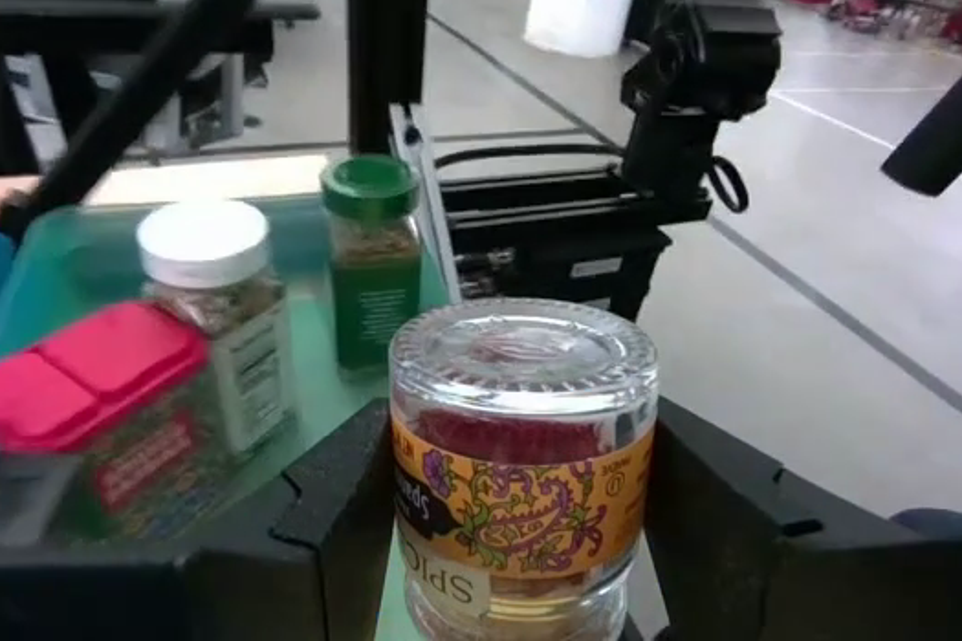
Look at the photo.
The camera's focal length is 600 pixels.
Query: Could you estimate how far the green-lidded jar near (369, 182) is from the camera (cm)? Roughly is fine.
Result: 26
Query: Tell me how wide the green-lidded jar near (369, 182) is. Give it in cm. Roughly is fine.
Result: 4
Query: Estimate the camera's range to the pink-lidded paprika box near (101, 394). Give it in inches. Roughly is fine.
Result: 7
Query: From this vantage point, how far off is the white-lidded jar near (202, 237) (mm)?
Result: 215
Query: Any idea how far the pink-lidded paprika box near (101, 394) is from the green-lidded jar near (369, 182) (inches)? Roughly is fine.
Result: 5
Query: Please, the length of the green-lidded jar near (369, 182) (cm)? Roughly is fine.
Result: 10
